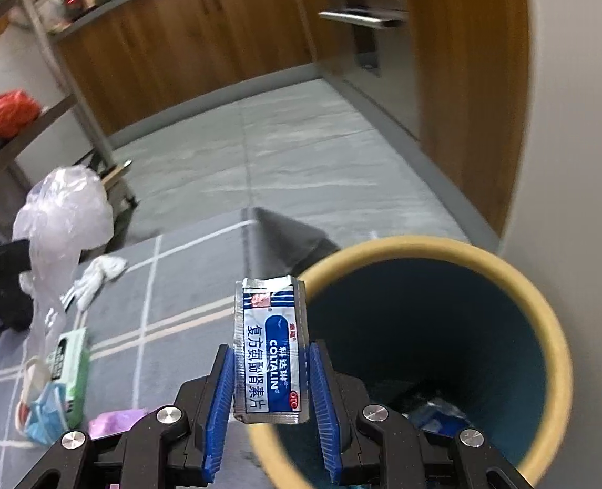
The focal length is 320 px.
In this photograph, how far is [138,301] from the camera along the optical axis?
14.41 inches

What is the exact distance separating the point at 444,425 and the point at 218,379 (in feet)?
1.009

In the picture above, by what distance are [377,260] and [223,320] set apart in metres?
0.164

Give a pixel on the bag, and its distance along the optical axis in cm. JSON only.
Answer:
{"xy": [63, 225], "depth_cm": 13.4}

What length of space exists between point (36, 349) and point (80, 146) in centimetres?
123.0

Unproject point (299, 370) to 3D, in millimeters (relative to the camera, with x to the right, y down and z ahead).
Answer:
(0, 46, 113)

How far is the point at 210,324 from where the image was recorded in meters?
0.315

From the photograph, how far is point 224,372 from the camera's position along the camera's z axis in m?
0.097

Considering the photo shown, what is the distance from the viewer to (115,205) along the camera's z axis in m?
0.867

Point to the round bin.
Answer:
(552, 341)

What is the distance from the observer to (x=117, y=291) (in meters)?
0.388

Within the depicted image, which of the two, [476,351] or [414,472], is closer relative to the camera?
[414,472]

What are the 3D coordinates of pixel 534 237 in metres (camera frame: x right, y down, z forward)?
(0.224, -0.012, 0.251)

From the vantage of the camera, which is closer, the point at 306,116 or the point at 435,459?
the point at 435,459

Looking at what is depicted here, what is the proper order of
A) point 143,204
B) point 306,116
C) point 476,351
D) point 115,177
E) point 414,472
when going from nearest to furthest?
point 414,472
point 476,351
point 115,177
point 143,204
point 306,116

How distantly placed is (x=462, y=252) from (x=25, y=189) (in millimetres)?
1271

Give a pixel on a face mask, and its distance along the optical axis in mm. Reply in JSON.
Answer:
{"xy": [44, 411], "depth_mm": 212}

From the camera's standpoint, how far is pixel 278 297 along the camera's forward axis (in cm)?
12.6

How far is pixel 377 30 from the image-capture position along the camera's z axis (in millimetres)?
666

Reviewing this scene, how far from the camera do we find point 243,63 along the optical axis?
1446 millimetres
